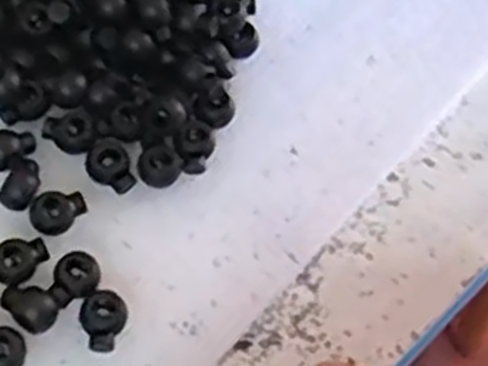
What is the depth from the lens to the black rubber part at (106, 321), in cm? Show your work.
Edges: (103, 288), (103, 354)
Physical span across the view ≈ 2.5 cm
Span in the image = 354 - 288 = 66 px
Focal length ≈ 970 px
Distance from the camera = focal length * physical span / span in the image = 970 * 2.5 / 66 = 36.7 cm
